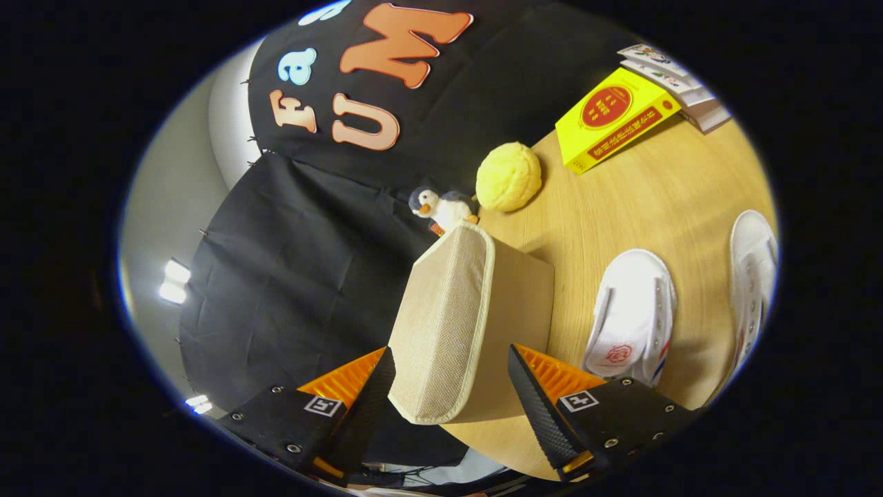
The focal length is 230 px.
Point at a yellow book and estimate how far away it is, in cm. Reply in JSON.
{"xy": [599, 137], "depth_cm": 23.4}
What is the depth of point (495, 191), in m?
0.419
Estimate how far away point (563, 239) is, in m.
0.318
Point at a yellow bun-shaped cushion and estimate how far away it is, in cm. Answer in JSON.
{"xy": [507, 178], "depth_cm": 38.8}
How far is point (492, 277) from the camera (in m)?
0.237
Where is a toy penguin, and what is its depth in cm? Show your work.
Location: (449, 208)
Edges: (411, 207), (478, 218)
Size in pixels = sqrt((478 - 411)**2 + (218 - 207)**2) = 68 px
Real size ~ 19.6 cm
Distance from the camera = focal length * real size / size in pixels = 230 * 19.6 / 68 = 66.3 cm
